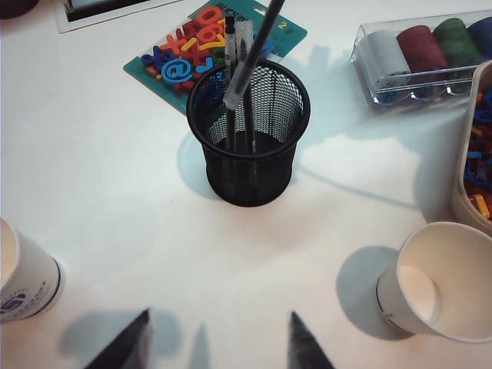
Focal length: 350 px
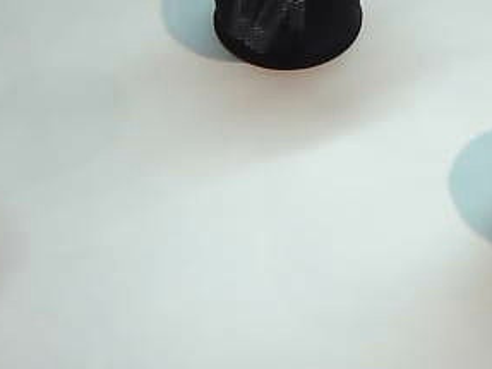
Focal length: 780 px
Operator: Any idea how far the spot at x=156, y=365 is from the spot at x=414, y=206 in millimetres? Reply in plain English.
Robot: Estimated: 132 mm.
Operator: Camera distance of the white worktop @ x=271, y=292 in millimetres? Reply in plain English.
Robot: About 333 mm.
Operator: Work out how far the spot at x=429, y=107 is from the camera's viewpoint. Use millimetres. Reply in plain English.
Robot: The spot at x=429, y=107 sits about 388 mm away.
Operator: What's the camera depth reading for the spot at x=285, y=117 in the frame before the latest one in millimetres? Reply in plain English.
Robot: The spot at x=285, y=117 in the frame before the latest one sits about 301 mm away.
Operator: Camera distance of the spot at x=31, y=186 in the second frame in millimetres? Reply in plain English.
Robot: Depth: 378 mm.
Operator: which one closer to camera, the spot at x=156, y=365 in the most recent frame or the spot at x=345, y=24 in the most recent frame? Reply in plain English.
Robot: The spot at x=156, y=365 in the most recent frame sits closer.
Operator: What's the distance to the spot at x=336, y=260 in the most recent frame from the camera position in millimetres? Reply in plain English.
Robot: It's about 340 mm away.
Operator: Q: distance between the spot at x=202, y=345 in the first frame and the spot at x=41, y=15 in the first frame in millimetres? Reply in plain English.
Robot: 437 mm
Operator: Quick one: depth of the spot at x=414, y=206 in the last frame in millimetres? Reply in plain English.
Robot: Depth: 353 mm.
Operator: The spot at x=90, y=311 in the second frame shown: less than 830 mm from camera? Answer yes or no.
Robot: Yes.
